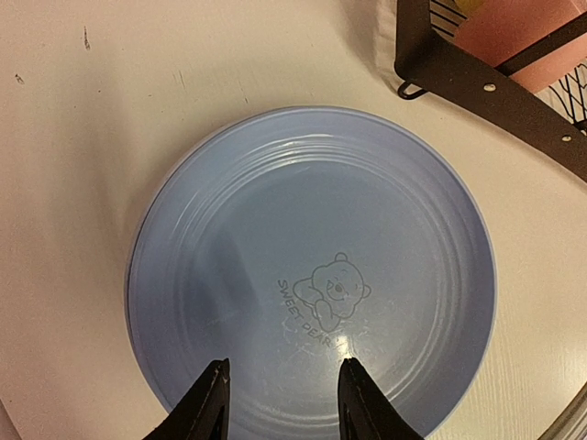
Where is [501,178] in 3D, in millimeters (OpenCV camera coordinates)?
(185, -31, 223)

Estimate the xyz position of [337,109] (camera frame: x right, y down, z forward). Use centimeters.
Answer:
(2.8, -5.6, 16.0)

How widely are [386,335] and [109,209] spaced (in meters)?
0.180

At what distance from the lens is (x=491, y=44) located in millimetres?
159

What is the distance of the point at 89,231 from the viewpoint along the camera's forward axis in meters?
0.165

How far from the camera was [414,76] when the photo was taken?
7.14 inches

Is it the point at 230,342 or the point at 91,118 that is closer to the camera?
the point at 230,342

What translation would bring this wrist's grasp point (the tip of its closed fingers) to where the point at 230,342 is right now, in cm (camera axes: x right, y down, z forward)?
(-2.7, 1.2, 5.6)

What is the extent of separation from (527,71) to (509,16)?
3.9 cm

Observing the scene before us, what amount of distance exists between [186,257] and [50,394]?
0.150 m

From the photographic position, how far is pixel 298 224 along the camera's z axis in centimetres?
16.6

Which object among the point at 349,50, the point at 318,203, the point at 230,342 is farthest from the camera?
the point at 349,50

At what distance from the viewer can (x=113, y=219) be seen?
0.555ft

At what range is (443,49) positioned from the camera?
14.7cm

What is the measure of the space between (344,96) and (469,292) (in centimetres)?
15.5

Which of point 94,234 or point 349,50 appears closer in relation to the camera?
point 94,234

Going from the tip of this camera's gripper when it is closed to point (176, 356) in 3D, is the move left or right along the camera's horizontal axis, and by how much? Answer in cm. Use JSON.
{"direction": "left", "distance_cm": 5.2}

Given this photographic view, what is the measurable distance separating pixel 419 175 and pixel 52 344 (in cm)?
25.5

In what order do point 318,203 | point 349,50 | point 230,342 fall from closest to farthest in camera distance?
point 230,342
point 318,203
point 349,50

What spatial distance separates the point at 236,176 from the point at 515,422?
0.345 m

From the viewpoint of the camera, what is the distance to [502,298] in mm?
211

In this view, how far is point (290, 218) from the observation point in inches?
6.52

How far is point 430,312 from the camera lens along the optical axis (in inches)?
6.80

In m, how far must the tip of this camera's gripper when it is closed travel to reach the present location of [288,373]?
0.067

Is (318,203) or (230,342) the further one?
(318,203)

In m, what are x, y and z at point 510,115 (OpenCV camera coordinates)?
(0.168, -0.074, 0.183)

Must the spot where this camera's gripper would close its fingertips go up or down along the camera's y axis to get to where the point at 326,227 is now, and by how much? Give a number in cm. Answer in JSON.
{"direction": "up", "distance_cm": 4.6}
